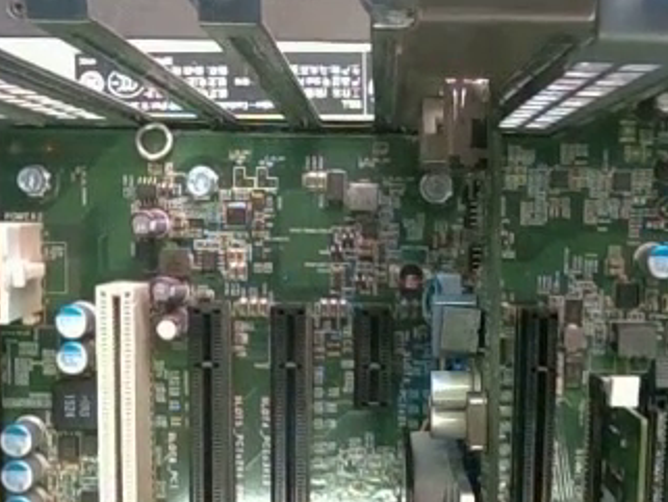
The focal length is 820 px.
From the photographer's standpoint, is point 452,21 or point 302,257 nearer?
point 452,21

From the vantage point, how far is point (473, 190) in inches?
8.02

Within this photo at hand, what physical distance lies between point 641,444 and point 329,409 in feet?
0.252

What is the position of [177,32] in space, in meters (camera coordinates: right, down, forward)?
(-0.020, -0.028, 0.110)

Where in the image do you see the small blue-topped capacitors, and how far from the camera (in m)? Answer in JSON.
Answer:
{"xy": [23, 475], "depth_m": 0.206}

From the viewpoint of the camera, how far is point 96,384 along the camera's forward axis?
8.17 inches

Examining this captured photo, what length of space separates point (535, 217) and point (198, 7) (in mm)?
125

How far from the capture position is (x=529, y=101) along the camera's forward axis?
0.485 feet

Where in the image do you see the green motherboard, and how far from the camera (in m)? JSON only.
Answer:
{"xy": [336, 234], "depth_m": 0.207}

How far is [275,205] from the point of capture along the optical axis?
0.207 m

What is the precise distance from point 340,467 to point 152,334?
0.191 feet

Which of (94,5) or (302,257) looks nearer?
(94,5)

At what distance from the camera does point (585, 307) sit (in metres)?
0.204

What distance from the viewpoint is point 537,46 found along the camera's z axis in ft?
0.350

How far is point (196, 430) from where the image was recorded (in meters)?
0.209

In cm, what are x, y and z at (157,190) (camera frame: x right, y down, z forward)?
(-4.4, -1.5, 20.9)

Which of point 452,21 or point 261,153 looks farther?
point 261,153

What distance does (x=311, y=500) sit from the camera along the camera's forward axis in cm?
20.9

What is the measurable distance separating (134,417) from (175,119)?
0.239 ft
